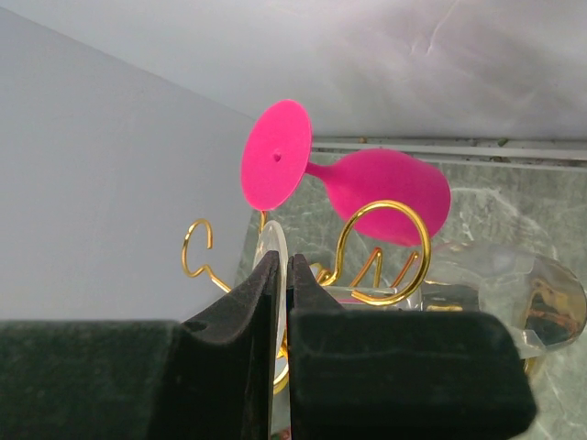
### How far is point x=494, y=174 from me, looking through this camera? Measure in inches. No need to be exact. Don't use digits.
Seventeen inches

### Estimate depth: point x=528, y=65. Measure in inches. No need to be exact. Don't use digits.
Eleven inches

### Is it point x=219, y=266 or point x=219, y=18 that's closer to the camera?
Point x=219, y=18

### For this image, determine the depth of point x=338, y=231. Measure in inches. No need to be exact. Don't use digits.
Twenty-three inches

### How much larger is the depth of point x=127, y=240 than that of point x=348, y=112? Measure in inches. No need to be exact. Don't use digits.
Four inches

